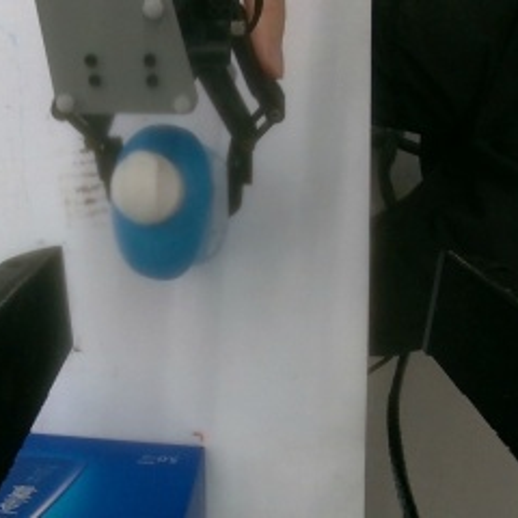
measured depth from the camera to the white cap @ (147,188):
0.21 m
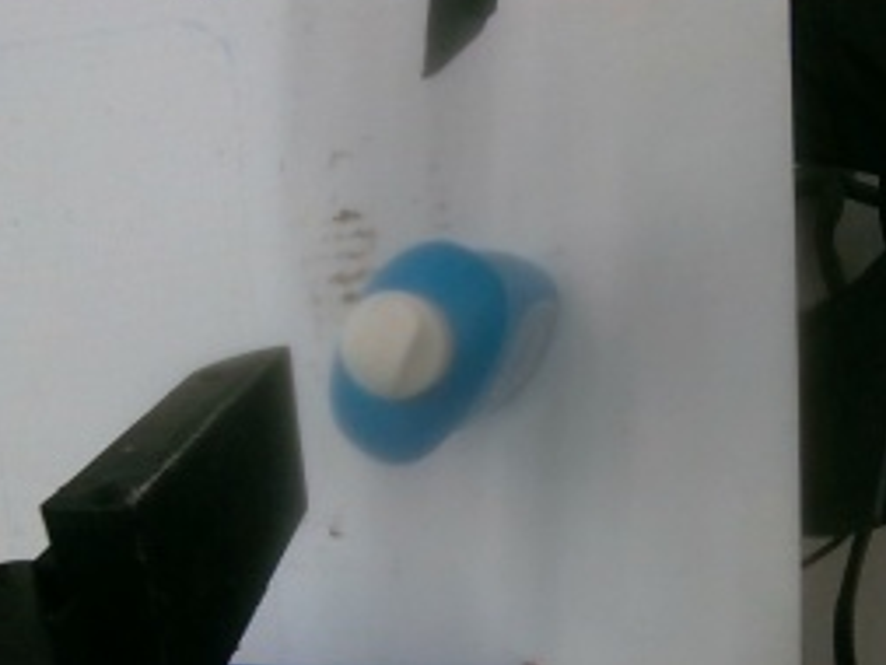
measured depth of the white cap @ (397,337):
0.22 m
